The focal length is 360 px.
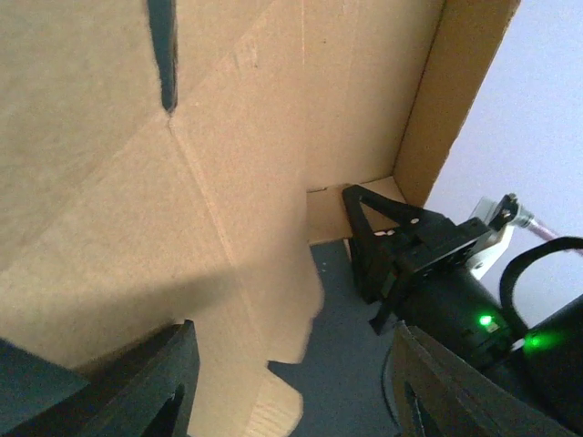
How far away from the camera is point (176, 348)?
0.260 ft

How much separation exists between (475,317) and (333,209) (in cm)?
12.3

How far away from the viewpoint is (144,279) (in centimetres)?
8.5

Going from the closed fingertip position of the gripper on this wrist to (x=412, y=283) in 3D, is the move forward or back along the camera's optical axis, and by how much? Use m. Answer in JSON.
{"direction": "forward", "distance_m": 0.109}

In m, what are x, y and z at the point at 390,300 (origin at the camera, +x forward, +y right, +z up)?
(0.223, 0.061, -0.050)

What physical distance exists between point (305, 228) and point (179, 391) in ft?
0.586

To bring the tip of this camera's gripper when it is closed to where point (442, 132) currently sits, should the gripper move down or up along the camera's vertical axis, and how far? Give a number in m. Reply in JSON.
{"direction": "up", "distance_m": 0.086}

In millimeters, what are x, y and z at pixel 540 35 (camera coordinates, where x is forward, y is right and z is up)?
(639, 447, 334)

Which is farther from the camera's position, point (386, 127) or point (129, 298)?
point (386, 127)

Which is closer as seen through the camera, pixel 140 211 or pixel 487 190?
pixel 140 211

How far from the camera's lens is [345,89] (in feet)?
0.691

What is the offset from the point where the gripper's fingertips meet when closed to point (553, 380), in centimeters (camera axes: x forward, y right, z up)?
(6.0, 11.4, -3.7)

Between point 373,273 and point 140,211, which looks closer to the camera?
point 140,211

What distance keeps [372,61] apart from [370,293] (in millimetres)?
146

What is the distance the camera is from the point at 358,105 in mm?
224

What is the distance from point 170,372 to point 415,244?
0.560 ft

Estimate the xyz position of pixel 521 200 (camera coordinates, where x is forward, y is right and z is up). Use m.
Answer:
(0.635, 0.409, 0.036)

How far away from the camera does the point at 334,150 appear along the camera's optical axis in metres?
0.251

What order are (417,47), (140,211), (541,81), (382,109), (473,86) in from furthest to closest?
(541,81) > (382,109) > (417,47) > (473,86) > (140,211)

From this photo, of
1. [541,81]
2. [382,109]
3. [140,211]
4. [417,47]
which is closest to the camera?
[140,211]

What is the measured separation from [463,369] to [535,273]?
67.0 cm

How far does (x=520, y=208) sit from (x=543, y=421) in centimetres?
24.0

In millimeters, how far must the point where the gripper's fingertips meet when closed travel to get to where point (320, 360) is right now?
393

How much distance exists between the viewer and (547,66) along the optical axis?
629mm

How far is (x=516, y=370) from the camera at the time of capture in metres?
0.181

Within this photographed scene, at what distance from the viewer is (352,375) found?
49.6cm

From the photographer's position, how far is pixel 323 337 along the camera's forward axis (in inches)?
19.09
